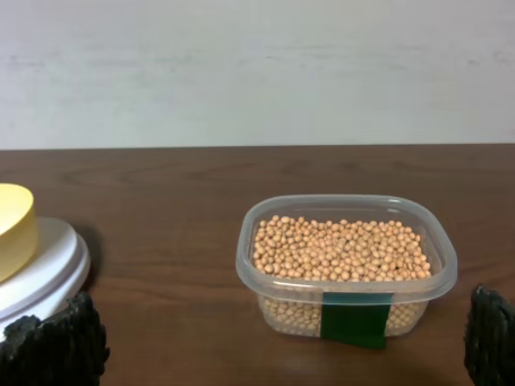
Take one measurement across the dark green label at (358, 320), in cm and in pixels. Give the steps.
Real size ~ 4.6 cm
Edges: (322, 320), (386, 320)
Size in the image = 386 - 322 = 64 px
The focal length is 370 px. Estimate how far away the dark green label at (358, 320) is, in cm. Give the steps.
Distance from the camera = focal length * real size / size in the image = 370 * 4.6 / 64 = 26.6 cm
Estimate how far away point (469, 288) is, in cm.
32.4
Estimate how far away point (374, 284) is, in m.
0.240
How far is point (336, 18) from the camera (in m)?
0.523
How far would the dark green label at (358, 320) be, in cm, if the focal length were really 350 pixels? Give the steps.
Distance from the camera = focal length * real size / size in the image = 350 * 4.6 / 64 = 25.2 cm
